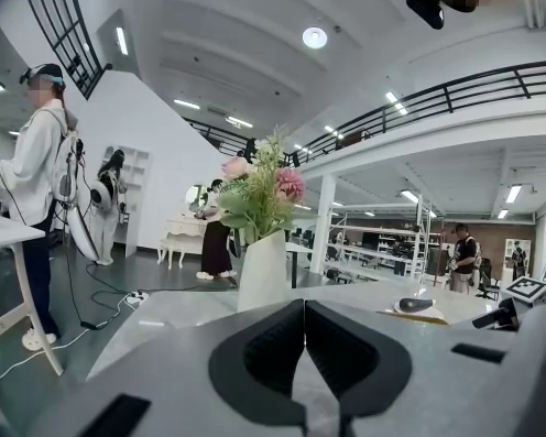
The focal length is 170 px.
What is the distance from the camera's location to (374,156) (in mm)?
2404

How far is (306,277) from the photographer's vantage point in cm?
297.0

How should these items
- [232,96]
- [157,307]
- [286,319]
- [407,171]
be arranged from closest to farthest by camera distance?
1. [286,319]
2. [157,307]
3. [407,171]
4. [232,96]

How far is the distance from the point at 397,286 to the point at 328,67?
5.325m

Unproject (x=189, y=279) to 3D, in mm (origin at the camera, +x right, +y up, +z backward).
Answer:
(-1177, -832, -2181)

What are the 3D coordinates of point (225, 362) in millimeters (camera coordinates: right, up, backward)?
(-19, -50, -47)

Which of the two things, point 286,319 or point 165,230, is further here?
point 165,230

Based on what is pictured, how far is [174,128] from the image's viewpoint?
2.798 m

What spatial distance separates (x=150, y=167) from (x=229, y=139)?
2.556 meters

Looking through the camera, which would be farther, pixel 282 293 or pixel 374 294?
pixel 374 294

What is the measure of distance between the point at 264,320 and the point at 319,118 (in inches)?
216.77

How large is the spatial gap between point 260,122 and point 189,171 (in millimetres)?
3740

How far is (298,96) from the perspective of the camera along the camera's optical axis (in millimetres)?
4511

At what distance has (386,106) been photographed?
2.332 m

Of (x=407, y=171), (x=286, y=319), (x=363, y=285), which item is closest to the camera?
(x=286, y=319)

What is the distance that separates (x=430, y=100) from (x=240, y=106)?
211.86 inches

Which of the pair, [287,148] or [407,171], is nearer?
[407,171]

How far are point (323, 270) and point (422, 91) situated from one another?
12.719 ft

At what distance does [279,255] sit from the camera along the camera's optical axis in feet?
0.735

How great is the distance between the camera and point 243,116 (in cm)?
536.4

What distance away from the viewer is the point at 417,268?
1984 millimetres

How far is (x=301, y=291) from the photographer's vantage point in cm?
53.1

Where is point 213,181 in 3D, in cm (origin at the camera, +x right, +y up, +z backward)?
(-118.6, 73.1, -321.0)
